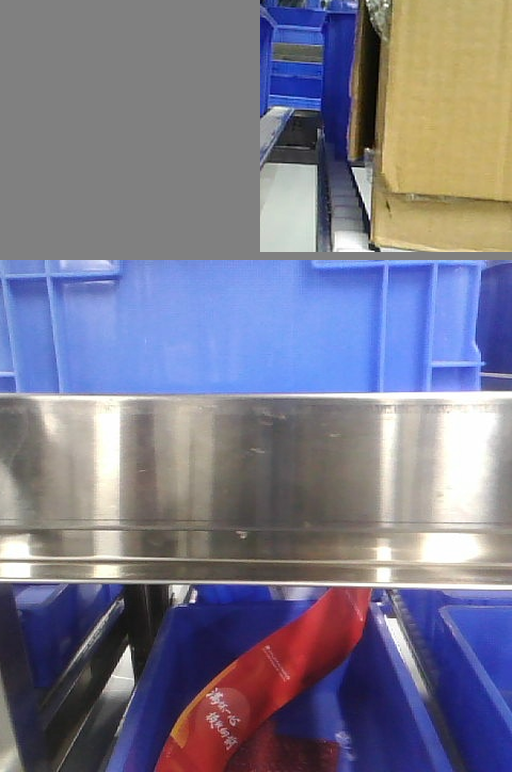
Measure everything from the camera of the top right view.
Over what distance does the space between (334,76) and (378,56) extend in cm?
50.2

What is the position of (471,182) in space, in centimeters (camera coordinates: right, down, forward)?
(4.7, 3.2, 35.1)

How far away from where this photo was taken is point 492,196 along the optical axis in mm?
352

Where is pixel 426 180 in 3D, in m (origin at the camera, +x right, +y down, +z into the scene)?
(0.023, 0.031, 0.352)

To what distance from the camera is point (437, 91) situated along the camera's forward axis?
34.7 cm

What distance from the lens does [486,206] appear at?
36.2cm

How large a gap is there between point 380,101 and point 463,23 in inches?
2.58

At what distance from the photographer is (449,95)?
0.347m

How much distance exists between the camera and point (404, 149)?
0.351 metres

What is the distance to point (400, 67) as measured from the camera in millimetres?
346

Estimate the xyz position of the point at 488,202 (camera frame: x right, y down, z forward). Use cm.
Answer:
(5.8, 4.4, 36.1)

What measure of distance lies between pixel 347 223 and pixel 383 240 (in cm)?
7.6

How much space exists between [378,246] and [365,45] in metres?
0.130

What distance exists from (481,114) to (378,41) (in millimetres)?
84

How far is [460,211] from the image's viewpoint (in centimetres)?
36.3

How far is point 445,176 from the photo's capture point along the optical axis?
0.351 metres

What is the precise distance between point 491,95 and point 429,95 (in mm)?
33

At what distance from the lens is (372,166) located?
15.67 inches
